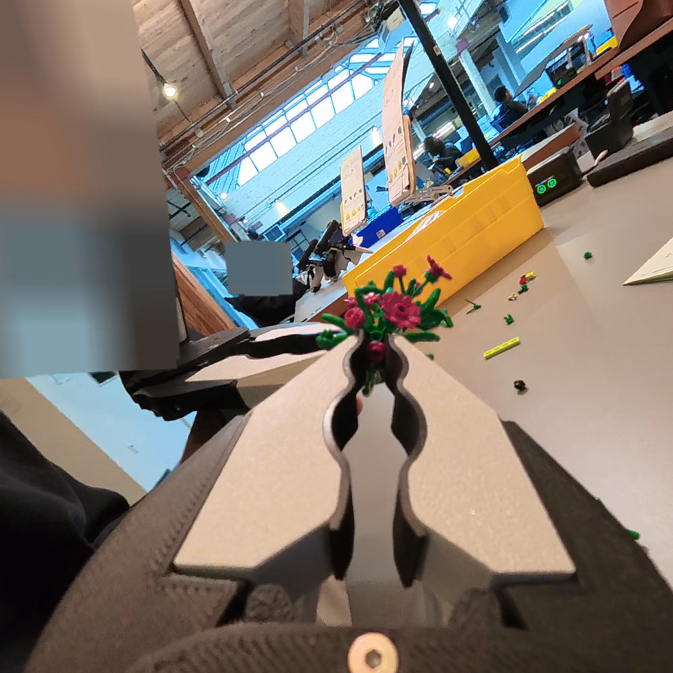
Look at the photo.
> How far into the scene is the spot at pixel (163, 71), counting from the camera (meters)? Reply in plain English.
Measured from the camera, the spot at pixel (163, 71) is 4.991 meters away.
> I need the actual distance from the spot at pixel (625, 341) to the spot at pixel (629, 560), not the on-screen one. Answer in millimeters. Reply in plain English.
The straight-line distance between the spot at pixel (625, 341) and the spot at pixel (629, 560) is 230 millimeters.
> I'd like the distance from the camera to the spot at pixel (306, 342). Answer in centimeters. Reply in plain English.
The spot at pixel (306, 342) sits 21.7 centimeters from the camera.
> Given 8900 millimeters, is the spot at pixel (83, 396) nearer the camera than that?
yep
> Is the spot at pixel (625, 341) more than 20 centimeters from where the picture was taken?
yep
